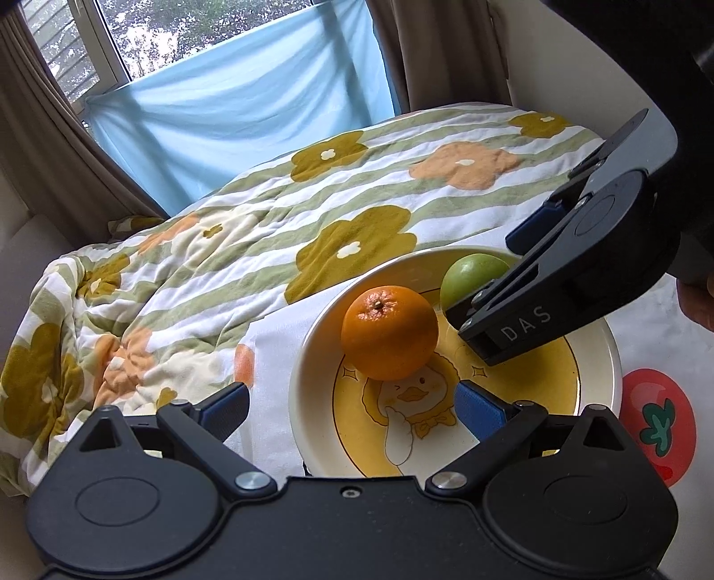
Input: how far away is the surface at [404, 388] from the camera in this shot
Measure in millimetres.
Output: It's about 209 mm away.
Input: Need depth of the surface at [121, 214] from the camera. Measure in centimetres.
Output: Estimated at 125.2 cm.
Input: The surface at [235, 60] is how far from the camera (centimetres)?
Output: Maybe 103.9 cm.
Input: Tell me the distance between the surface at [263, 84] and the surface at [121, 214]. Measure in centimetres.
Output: I get 88.2 cm.
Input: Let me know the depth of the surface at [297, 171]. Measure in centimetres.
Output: Around 101.4 cm.
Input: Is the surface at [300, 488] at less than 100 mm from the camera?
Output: yes
